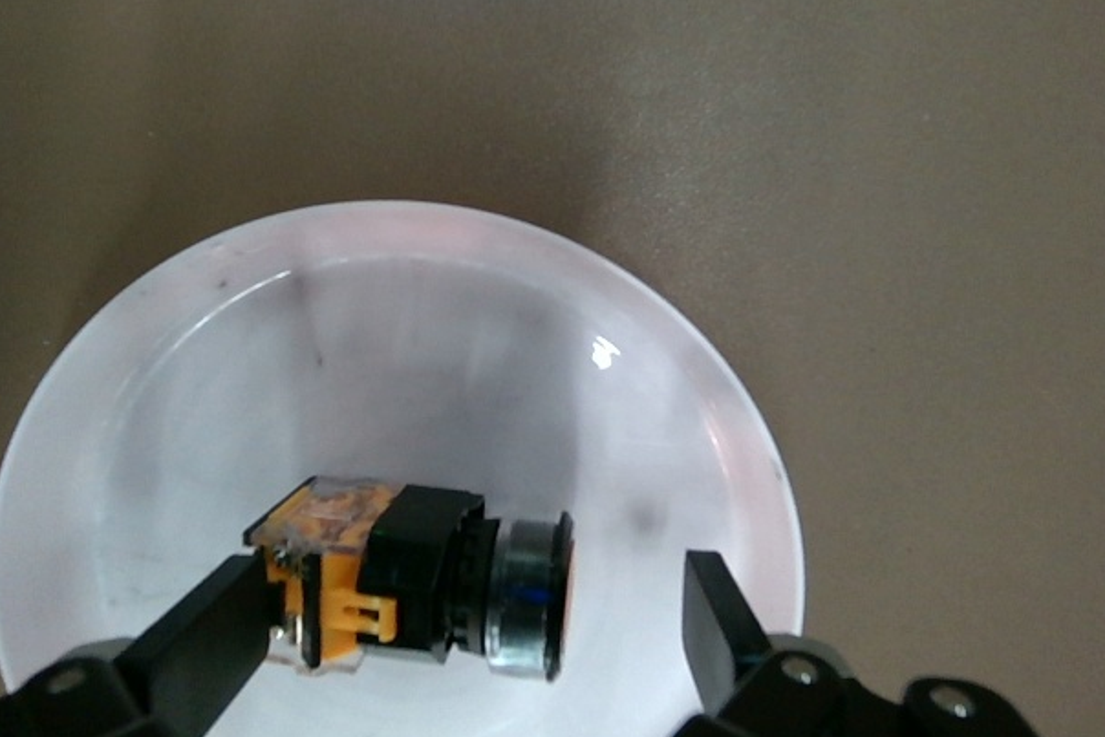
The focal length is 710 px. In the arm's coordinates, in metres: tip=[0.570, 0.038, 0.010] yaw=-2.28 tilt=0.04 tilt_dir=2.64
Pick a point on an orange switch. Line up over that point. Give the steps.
Orange switch: at (416, 576)
Going straight down, the gripper lands at: (482, 568)
Error right in the picture ~ -0.013 m
Error up in the picture ~ 0.007 m
Picture right, in the arm's axes = (cos(yaw), sin(yaw)) = (cos(-2.28), sin(-2.28)) = (-0.651, -0.759)
Picture up, in the arm's axes = (-sin(yaw), cos(yaw)) = (0.759, -0.651)
Move = error right * picture right + error up * picture up = -0.013 * (-0.651, -0.759) + 0.007 * (0.759, -0.651) = (0.014, 0.005) m
New position = tip + move = (0.570, 0.038) + (0.014, 0.005) = (0.584, 0.043) m
Distance to move = sqrt(0.014**2 + 0.005**2) = 0.015 m
Already lined up (within 0.02 m)? 0.015 < 0.02, so yes
